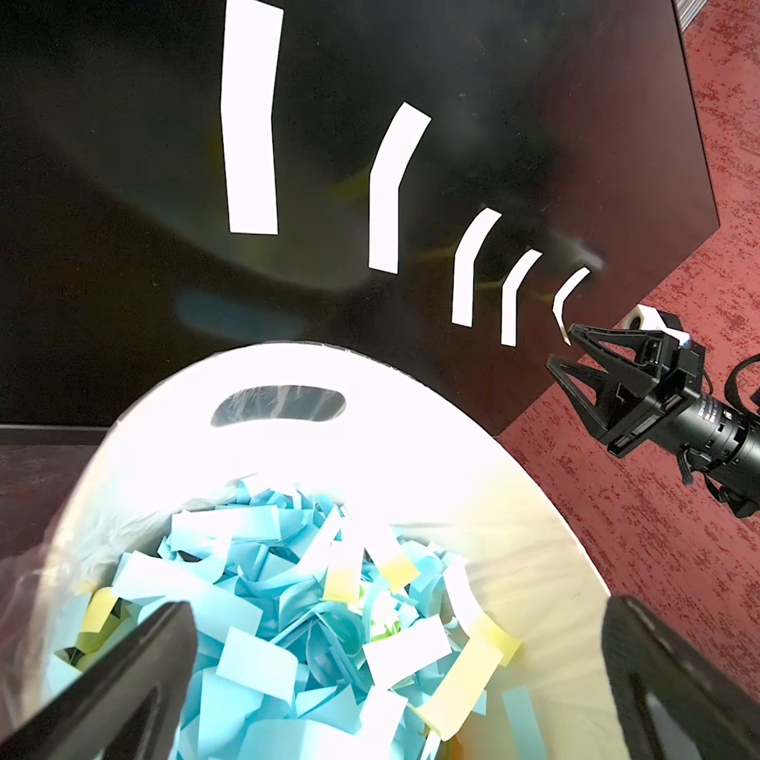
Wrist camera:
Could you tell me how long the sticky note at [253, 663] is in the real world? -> I'd say 33mm.
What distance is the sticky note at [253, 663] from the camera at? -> I'd say 182mm.
